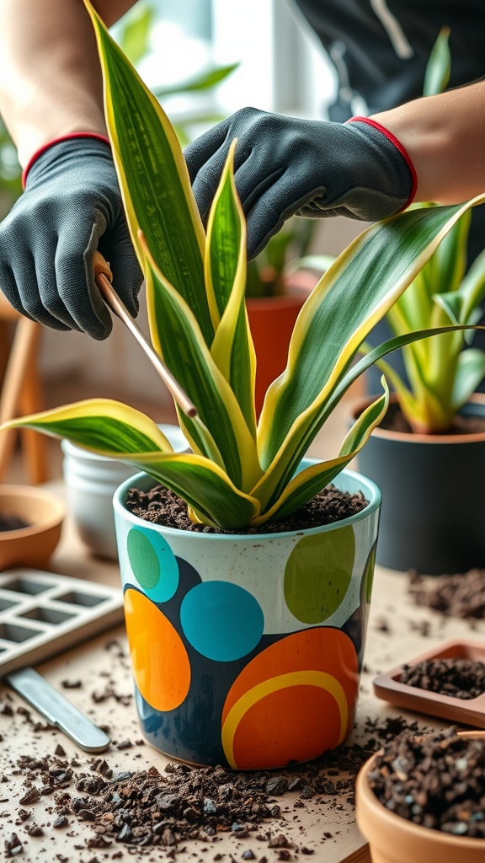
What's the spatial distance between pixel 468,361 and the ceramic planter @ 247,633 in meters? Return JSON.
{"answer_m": 0.488}
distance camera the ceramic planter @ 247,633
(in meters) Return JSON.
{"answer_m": 0.891}
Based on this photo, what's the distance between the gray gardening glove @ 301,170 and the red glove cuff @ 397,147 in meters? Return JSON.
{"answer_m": 0.080}
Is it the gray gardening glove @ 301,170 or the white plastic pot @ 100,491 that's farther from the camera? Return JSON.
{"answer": "white plastic pot"}
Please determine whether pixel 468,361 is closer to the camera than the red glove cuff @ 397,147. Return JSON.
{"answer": false}
